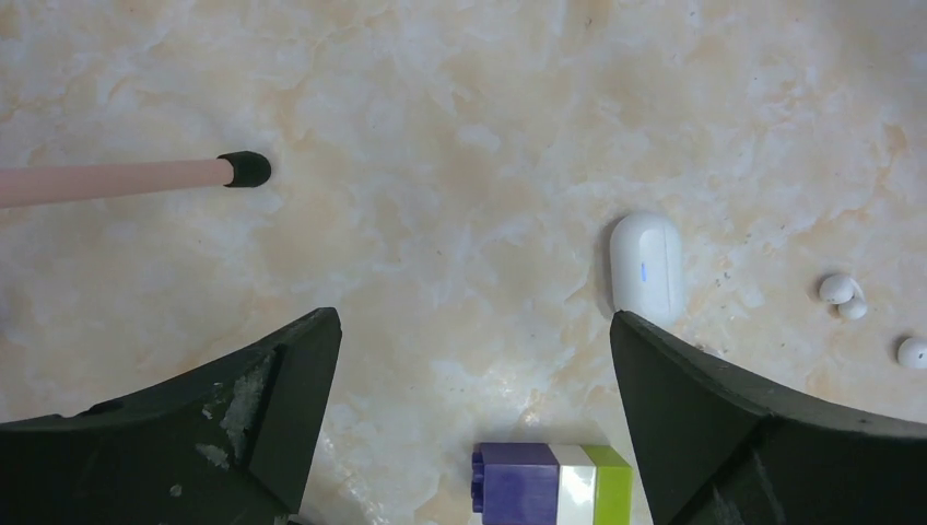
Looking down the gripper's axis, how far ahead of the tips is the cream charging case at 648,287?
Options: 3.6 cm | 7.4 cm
7.4 cm

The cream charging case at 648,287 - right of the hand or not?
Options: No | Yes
Yes

